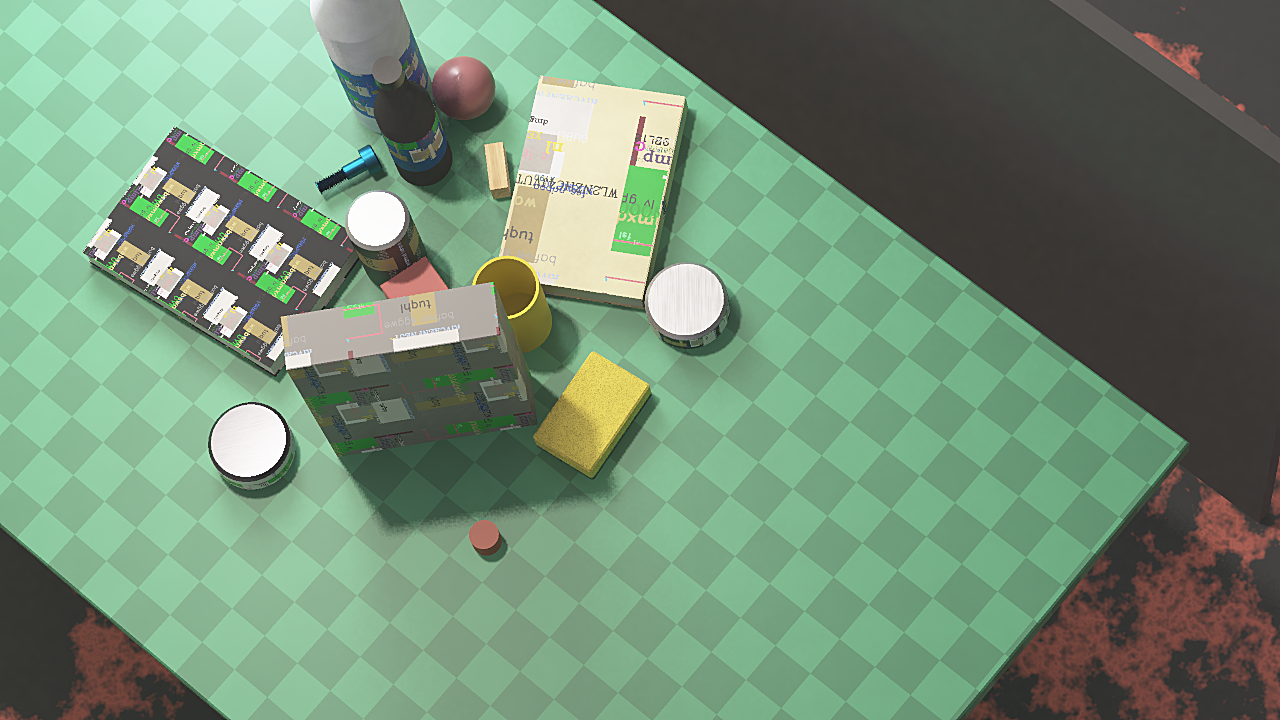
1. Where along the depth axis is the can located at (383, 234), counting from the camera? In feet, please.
12.1 ft
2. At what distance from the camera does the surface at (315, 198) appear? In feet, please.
12.6 ft
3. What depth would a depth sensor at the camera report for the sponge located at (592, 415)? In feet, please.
12.1 ft
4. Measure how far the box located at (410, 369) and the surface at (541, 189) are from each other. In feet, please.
1.1 ft
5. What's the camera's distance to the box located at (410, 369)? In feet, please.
11.6 ft
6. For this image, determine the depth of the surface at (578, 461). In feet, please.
12.1 ft
